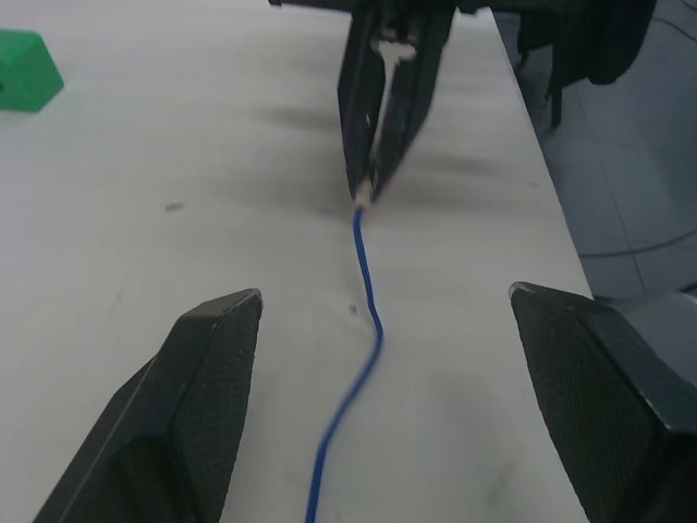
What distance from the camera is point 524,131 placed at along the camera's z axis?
0.762ft

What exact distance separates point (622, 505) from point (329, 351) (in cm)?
9.2

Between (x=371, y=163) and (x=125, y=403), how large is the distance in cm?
12.5

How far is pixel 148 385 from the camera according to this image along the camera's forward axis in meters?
0.06

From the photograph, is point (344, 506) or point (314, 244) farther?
point (314, 244)

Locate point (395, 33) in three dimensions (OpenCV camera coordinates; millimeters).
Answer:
(18, -89, 166)

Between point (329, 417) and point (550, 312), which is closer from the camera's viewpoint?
point (550, 312)

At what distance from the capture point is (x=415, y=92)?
15.4cm

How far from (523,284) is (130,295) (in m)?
0.13

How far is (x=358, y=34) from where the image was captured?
0.541ft

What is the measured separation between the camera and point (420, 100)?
6.12 inches

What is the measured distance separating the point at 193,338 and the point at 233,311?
1.3cm

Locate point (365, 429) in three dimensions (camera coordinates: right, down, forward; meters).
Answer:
(0.005, 0.049, 0.125)

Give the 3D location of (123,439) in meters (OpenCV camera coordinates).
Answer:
(-0.030, 0.024, 0.057)

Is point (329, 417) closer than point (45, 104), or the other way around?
point (329, 417)

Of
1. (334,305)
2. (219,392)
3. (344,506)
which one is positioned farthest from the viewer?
(334,305)

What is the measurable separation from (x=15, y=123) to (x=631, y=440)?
304 millimetres

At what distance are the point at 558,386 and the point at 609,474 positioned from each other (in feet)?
0.06

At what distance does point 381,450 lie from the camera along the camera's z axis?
121mm

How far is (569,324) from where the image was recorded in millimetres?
75

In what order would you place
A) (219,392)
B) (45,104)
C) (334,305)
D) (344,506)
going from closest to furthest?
(219,392)
(344,506)
(334,305)
(45,104)

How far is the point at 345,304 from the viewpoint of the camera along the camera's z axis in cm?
15.4

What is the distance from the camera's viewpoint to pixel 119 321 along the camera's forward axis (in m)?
0.15
